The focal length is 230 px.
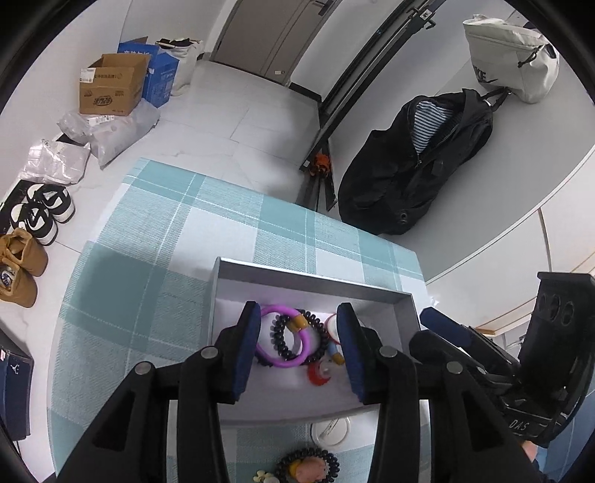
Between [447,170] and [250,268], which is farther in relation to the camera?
[447,170]

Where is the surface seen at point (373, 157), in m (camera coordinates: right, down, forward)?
(0.179, -0.223, 0.480)

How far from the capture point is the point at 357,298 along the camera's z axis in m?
0.198

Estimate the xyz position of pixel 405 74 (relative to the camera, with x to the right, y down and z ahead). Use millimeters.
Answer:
(468, -776, 682)

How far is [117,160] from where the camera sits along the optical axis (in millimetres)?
622

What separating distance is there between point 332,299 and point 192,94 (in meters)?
1.523

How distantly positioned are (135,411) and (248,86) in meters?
2.034

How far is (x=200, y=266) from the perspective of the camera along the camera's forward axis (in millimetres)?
186

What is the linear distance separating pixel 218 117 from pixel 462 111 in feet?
3.835

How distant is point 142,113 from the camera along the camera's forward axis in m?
0.664

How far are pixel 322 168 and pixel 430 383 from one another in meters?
1.099

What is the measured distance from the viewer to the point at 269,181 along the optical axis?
3.132 feet

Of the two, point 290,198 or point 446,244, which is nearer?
point 446,244

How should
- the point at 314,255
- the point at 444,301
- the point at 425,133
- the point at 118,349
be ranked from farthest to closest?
1. the point at 444,301
2. the point at 425,133
3. the point at 314,255
4. the point at 118,349

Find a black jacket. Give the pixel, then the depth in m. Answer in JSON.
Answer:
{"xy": [413, 164], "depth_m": 0.410}

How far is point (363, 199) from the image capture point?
513 mm

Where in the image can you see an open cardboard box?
(110, 86)

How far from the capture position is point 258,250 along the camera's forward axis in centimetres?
22.5

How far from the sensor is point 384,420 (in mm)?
47

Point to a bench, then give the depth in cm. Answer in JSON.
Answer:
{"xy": [156, 282], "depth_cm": 15.8}

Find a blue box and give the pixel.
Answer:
(160, 71)
